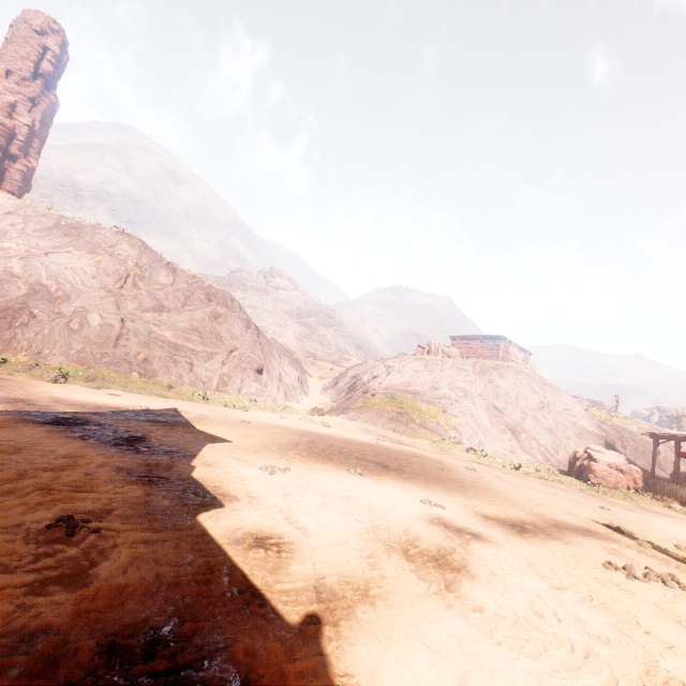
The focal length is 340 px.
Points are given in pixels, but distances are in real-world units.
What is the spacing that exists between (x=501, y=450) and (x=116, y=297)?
97.2 ft

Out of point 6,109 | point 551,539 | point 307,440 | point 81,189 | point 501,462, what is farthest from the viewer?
point 81,189

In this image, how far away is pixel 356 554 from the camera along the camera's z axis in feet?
14.6

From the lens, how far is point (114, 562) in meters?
3.26

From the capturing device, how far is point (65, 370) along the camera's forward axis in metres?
18.1

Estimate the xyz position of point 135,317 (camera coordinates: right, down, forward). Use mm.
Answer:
(-14683, -1783, 24281)

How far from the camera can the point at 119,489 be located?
494 centimetres

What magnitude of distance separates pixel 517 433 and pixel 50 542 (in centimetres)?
2810

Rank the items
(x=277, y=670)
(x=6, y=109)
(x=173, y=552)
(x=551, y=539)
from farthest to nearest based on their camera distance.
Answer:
1. (x=6, y=109)
2. (x=551, y=539)
3. (x=173, y=552)
4. (x=277, y=670)

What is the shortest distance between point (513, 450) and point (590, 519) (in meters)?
15.9

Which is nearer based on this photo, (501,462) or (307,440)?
(307,440)

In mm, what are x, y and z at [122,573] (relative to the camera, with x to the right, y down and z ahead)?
(-2004, 2102, 3121)

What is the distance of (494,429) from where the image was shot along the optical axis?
2573 cm

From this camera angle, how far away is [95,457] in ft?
20.4

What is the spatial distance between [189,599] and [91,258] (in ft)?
102

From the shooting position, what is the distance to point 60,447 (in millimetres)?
6273

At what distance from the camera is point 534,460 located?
23.9 m

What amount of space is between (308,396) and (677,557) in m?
30.1

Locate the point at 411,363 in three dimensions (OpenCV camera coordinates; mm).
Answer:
(6970, 2140, 35125)

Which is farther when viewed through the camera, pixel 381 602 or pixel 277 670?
pixel 381 602

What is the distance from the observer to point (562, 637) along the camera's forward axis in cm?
349

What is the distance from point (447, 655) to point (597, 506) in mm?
12608

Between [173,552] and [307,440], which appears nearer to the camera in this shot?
[173,552]
